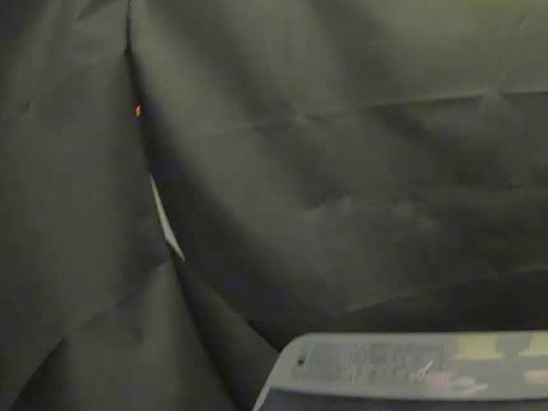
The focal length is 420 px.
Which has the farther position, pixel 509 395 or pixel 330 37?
pixel 330 37

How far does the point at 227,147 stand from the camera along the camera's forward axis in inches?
27.84

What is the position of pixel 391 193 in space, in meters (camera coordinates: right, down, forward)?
(0.202, -0.024, 0.698)

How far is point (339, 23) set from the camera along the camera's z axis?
63.1 centimetres

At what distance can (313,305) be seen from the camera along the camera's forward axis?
775 mm

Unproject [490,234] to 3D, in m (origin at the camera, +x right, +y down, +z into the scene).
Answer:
(0.384, 0.057, 0.667)

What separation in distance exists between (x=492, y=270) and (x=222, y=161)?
1.788 feet

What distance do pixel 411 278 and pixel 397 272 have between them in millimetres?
31

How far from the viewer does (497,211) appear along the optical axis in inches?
25.68

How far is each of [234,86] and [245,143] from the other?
0.111 metres

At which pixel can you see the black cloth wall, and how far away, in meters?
[438, 157], 0.659 meters

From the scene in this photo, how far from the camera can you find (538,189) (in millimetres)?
613

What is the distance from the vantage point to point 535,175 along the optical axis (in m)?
0.609

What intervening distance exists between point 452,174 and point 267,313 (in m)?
0.456

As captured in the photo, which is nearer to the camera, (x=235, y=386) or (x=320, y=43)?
(x=320, y=43)

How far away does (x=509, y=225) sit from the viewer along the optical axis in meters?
0.651

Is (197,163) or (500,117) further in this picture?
(197,163)

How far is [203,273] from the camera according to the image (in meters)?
0.779
